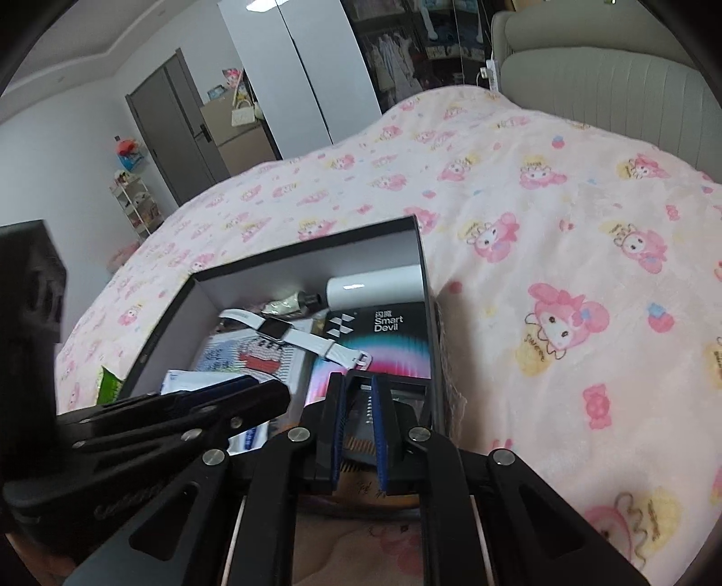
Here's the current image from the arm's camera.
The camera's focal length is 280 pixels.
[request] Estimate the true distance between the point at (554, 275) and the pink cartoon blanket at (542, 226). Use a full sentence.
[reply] Measured in 3D, the distance from the point at (554, 275) to the pink cartoon blanket at (542, 226) is 3.4 inches.
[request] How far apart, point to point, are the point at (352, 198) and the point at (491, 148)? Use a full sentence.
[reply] As the crow flies, the point at (352, 198) to the point at (491, 148) is 12.2 inches.
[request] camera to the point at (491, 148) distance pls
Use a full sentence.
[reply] As far as I can tell, the point at (491, 148) is 16.9 inches from the camera.
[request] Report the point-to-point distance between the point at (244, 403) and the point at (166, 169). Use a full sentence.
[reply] The distance from the point at (244, 403) to the point at (166, 169) is 131.4 inches.
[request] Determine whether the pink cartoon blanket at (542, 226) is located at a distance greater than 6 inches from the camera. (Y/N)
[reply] Y
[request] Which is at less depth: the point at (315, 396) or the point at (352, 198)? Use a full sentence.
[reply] Between the point at (352, 198) and the point at (315, 396), the nearer to the camera turns out to be the point at (315, 396).
